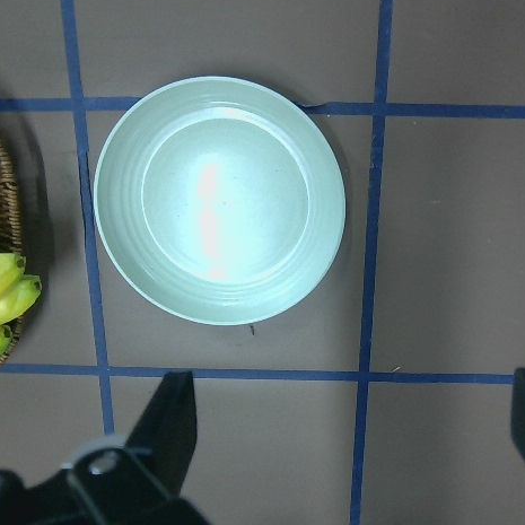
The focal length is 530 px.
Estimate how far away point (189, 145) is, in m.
0.42
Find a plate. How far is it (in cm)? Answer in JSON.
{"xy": [219, 197], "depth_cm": 42.9}
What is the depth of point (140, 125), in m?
0.40
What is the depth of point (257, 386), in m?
0.48
